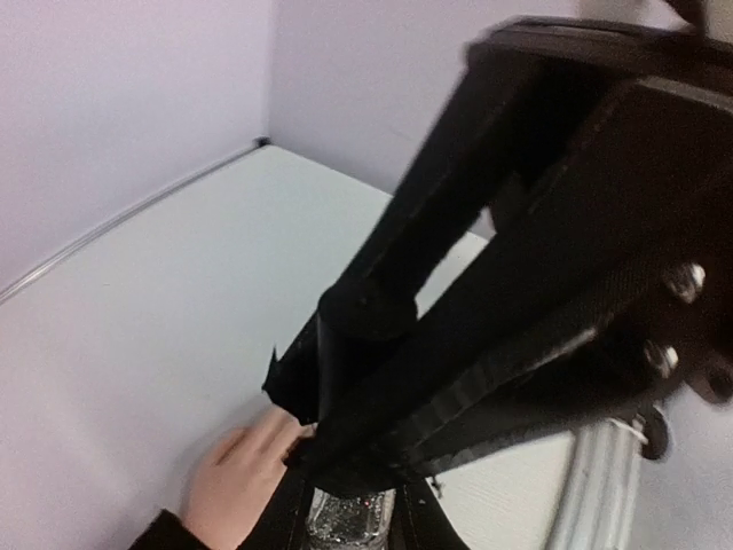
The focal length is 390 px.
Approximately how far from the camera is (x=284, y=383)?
0.07 m

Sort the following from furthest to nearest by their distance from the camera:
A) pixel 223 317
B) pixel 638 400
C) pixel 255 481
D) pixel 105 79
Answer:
pixel 105 79, pixel 223 317, pixel 255 481, pixel 638 400

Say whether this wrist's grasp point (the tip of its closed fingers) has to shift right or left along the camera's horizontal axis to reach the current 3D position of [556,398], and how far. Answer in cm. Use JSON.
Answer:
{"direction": "right", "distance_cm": 3.2}

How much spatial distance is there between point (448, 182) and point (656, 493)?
1.775 feet

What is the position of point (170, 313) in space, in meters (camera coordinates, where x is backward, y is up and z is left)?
(-0.437, -0.055, 0.227)

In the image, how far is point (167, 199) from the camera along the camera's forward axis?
60.1 centimetres

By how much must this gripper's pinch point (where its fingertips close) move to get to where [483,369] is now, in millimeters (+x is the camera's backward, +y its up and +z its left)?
(52, 40, -14)

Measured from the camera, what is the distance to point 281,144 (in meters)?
0.76

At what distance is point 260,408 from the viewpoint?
358 millimetres

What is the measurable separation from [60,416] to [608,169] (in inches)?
18.12

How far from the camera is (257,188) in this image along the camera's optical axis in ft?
2.19

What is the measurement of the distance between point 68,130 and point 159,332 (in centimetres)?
35.6

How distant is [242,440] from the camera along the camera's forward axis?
0.32 m

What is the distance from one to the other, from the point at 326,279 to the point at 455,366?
1.609 ft

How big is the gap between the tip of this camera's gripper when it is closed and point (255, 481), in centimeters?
25.1

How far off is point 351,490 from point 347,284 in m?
0.04

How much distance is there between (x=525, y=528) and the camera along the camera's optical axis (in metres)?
0.30

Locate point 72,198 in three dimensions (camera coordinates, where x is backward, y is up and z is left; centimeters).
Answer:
(-51.5, 11.3, 46.3)

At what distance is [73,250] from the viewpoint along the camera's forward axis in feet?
1.56

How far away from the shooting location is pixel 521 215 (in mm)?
43

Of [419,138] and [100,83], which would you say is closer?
[100,83]

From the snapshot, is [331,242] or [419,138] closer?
[331,242]

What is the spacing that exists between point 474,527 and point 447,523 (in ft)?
1.10

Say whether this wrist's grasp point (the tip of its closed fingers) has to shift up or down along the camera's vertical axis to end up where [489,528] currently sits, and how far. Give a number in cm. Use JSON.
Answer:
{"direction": "down", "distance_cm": 20.2}

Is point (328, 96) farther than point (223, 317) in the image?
Yes

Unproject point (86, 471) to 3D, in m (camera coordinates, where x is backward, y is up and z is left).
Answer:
(-0.275, -0.193, 0.257)

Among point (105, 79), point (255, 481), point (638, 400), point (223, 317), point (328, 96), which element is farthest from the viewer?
point (328, 96)
